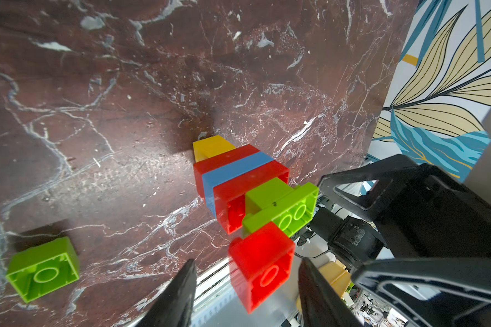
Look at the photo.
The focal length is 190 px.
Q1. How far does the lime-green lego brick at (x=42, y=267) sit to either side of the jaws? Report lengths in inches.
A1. left 6.2

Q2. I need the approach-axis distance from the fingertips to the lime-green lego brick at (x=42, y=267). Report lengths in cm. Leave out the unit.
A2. 3.1

